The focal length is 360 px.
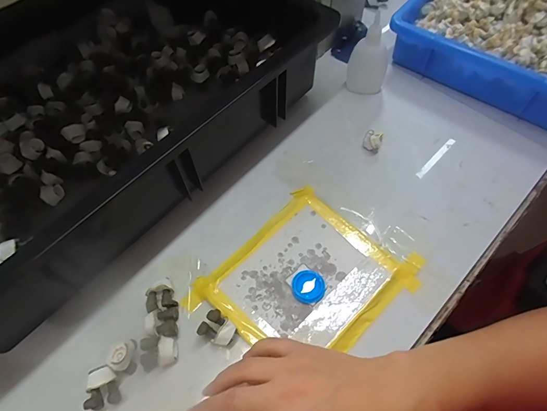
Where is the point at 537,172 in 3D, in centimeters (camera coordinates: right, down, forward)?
(28.9, -3.6, 39.6)

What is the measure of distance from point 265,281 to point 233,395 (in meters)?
0.107

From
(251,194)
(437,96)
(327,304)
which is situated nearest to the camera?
(327,304)

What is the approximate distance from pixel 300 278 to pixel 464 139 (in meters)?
0.258

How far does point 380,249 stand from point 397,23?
0.923 feet

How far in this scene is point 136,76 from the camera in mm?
450

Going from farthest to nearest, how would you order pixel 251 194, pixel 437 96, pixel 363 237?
pixel 437 96 → pixel 251 194 → pixel 363 237

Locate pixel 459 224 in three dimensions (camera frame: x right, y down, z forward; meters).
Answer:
(0.187, 0.019, 0.363)

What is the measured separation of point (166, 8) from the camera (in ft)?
1.554

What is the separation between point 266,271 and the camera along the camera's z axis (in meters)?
0.340

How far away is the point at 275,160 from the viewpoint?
415mm

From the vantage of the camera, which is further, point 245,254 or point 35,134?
point 35,134

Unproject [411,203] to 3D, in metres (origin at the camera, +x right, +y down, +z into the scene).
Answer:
(0.144, -0.002, 0.377)

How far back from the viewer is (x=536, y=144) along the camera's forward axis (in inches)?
16.20

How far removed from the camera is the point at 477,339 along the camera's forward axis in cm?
28.4

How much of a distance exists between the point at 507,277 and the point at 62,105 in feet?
2.469

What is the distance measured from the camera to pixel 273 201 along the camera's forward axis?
383 mm

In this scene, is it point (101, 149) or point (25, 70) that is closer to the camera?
point (101, 149)

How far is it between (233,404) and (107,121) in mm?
318

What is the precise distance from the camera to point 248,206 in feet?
1.260

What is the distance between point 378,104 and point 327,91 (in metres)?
0.066

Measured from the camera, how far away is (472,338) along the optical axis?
284mm

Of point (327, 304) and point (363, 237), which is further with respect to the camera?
point (363, 237)
